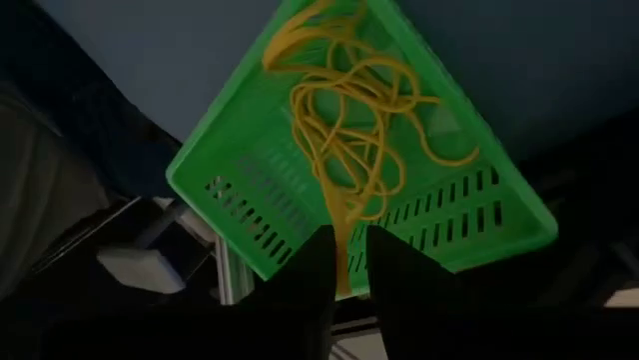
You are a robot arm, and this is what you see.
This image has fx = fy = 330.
### Estimate the left/right move needed to align the gripper with the green basket at (454, 215). In centimeters, please.
I'd say 4.9 centimeters to the right.

### How far forward, along the gripper's axis, is the green basket at (454, 215) from the tips of the jaws in centimeters?
Close to 3.7 centimeters.

